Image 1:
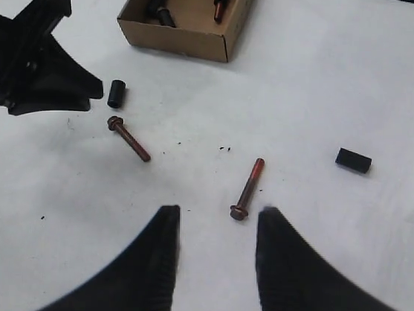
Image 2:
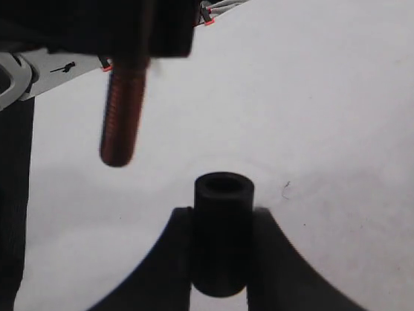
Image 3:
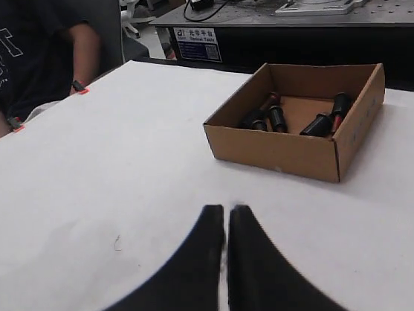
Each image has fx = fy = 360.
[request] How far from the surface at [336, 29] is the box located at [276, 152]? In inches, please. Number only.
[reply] 10.1
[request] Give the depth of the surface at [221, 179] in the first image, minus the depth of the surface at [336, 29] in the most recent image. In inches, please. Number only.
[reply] -3.6
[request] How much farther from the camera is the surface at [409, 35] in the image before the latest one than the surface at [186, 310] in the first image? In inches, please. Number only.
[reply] 2.9
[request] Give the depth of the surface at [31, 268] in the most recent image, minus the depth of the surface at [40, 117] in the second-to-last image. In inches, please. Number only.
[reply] -7.4
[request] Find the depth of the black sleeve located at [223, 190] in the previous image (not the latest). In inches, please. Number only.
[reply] 4.6
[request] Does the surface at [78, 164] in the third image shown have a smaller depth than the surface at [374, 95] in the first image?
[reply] No
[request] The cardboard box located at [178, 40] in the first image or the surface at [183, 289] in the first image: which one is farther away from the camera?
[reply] cardboard box located at [178, 40] in the first image
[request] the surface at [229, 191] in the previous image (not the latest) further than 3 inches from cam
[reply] Yes
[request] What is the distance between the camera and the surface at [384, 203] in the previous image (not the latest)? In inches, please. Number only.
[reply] 11.7
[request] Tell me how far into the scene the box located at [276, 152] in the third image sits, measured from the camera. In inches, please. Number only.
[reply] 14.2
